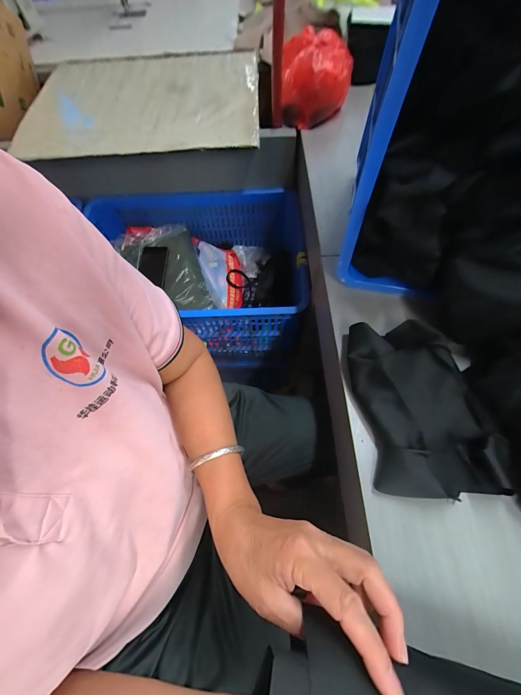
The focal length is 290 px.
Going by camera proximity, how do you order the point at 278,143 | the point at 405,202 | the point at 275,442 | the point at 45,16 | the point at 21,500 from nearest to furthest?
1. the point at 21,500
2. the point at 405,202
3. the point at 275,442
4. the point at 278,143
5. the point at 45,16

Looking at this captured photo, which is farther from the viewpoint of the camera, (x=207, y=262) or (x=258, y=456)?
(x=207, y=262)

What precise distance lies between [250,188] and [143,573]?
0.840m

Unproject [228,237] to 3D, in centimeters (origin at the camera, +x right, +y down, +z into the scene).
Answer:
(-10.4, -35.6, 93.9)

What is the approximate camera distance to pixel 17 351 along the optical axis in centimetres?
17.0

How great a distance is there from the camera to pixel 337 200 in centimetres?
58.7

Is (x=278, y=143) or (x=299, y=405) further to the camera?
(x=278, y=143)

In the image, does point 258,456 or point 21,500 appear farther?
point 258,456

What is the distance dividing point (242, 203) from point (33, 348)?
0.781m

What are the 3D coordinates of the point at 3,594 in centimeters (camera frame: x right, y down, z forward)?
(-15.3, 14.7, 17.2)

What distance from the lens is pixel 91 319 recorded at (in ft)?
0.703

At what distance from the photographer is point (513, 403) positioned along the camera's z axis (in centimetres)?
35.7

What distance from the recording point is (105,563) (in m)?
0.246

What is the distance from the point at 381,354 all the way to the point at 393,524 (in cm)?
20.6

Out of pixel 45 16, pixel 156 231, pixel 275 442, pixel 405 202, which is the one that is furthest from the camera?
pixel 45 16

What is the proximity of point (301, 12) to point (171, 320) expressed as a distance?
895mm

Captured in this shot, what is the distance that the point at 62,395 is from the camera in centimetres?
19.7

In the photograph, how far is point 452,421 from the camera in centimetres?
36.6

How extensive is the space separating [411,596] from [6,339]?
1.433 ft

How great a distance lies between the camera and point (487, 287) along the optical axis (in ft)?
1.221

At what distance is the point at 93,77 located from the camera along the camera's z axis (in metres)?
0.819

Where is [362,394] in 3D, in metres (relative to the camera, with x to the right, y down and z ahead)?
(0.140, 0.065, 0.399)

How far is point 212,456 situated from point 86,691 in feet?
0.718
